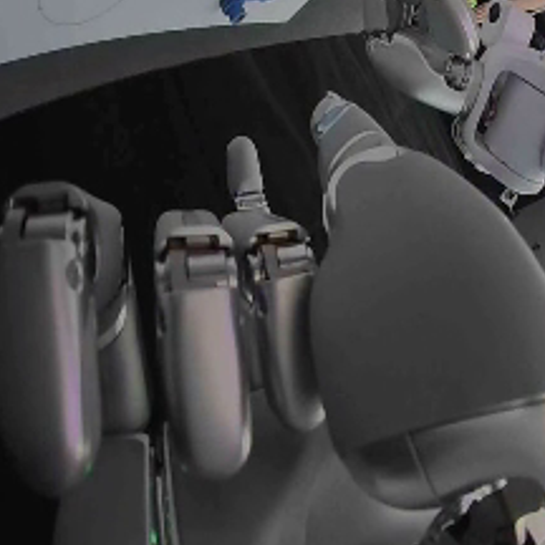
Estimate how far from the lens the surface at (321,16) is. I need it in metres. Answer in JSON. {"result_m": 0.477}
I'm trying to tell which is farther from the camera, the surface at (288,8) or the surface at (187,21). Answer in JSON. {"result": "surface at (288,8)"}
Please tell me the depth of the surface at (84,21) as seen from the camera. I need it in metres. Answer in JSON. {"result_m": 0.179}
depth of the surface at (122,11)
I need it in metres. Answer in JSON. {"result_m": 0.195}
